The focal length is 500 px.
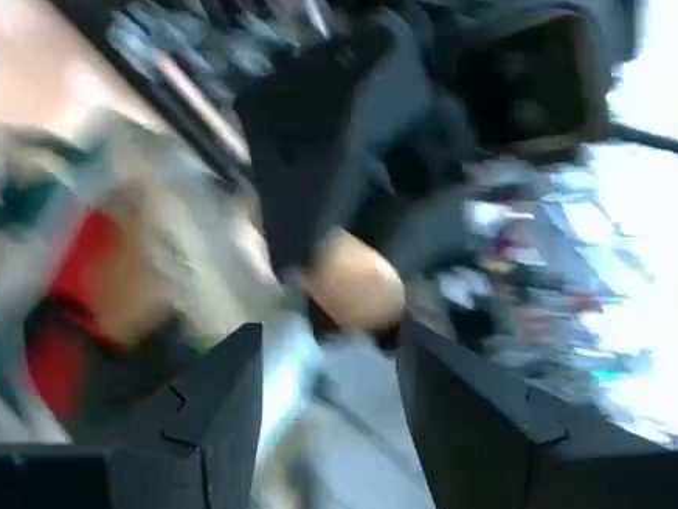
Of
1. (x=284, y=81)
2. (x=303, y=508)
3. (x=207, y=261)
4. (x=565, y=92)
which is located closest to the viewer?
(x=284, y=81)

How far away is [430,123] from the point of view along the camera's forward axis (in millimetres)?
181

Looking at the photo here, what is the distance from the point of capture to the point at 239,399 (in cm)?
7.6

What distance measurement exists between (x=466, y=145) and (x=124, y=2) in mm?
511

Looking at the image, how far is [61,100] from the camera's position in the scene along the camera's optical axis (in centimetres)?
43.4

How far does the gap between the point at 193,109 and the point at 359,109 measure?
577 mm

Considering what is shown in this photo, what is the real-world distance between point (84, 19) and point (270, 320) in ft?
1.572

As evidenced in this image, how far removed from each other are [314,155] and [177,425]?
3.57 inches

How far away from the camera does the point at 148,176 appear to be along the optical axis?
0.798 feet

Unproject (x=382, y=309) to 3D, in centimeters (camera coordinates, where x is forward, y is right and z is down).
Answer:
(11.5, 0.9, 1.2)

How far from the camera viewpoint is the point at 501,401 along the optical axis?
72 mm

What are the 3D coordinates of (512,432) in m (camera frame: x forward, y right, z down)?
(0.065, 0.021, 0.022)

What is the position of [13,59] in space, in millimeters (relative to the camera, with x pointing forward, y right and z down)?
(403, -283, -170)

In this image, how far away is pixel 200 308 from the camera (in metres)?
0.244

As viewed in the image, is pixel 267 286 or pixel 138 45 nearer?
pixel 267 286

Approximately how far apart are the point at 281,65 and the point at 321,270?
2.96 inches

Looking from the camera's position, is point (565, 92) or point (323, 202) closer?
point (323, 202)

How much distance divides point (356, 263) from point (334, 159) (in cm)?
3.2

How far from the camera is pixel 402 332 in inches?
4.10

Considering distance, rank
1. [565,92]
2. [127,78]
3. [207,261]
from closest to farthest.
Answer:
[565,92]
[207,261]
[127,78]

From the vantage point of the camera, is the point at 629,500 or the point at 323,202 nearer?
the point at 629,500

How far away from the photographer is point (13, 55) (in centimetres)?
40.6

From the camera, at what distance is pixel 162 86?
605 millimetres
